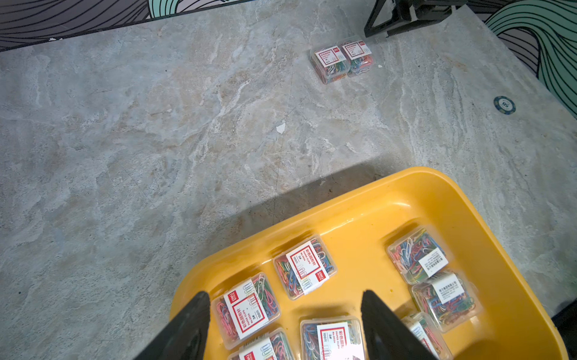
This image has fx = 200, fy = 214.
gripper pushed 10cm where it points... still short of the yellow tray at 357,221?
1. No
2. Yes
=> 2
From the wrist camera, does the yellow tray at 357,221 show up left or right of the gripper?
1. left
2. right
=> 2
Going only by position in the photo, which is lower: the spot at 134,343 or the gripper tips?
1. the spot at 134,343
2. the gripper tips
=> 1
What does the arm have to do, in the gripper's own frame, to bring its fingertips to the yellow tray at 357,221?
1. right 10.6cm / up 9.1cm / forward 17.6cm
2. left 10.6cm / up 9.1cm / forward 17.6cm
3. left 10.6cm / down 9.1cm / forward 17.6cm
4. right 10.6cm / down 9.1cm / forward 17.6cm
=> 4
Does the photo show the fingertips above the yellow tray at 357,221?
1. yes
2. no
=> 2
